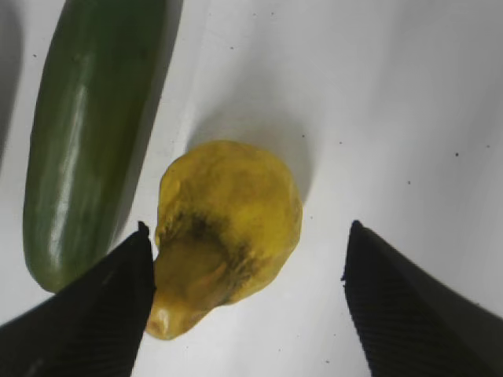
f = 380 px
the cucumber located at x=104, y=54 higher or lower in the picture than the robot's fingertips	Higher.
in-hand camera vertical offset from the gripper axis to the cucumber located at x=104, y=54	2 inches up.
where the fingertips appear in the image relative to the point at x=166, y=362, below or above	Above.
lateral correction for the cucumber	Left.
